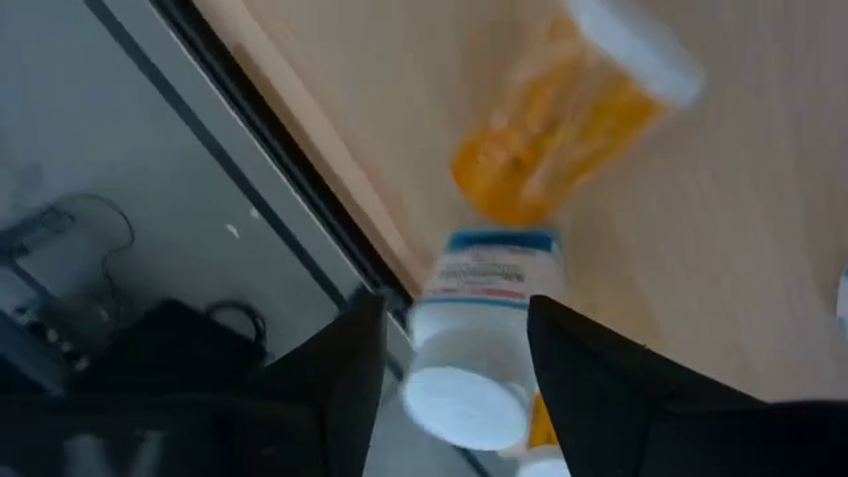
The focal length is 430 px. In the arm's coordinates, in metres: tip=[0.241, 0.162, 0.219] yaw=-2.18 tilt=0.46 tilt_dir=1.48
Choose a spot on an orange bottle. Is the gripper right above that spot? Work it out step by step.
Orange bottle: at (557, 126)
Going straight down, the gripper lands at: (511, 229)
Offset right in the image ≈ 0.010 m
Offset up in the image ≈ 0.038 m
Image right, in the arm's axes = (cos(yaw), sin(yaw)) = (cos(-2.18), sin(-2.18)) = (-0.572, -0.820)
Image up, in the arm's axes = (-sin(yaw), cos(yaw)) = (0.820, -0.572)
Move = offset right * image right + offset up * image up = 0.010 * (-0.572, -0.820) + 0.038 * (0.820, -0.572) = (0.025, -0.030) m
Goal = tip + move = (0.241, 0.162) + (0.025, -0.030) = (0.266, 0.132) m
Distance to move = sqrt(0.025^2 + (-0.030)^2) = 0.039 m
Lined up (within 0.02 m)? 0.039 >= 0.02, so no
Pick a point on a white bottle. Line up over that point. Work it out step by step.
White bottle: at (480, 330)
Going straight down, the gripper lands at: (511, 229)
Offset right in the image ≈ -0.001 m
Offset up in the image ≈ -0.021 m
Image right, in the arm's axes = (cos(yaw), sin(yaw)) = (cos(-2.18), sin(-2.18)) = (-0.572, -0.820)
Image up, in the arm's axes = (-sin(yaw), cos(yaw)) = (0.820, -0.572)
Move = offset right * image right + offset up * image up = -0.001 * (-0.572, -0.820) + (-0.021) * (0.820, -0.572) = (-0.017, 0.013) m
Goal = tip + move = (0.241, 0.162) + (-0.017, 0.013) = (0.224, 0.175) m
Distance to move = sqrt((-0.017)^2 + 0.013^2) = 0.021 m
Already lined up (within 0.02 m)? 0.021 >= 0.02, so no
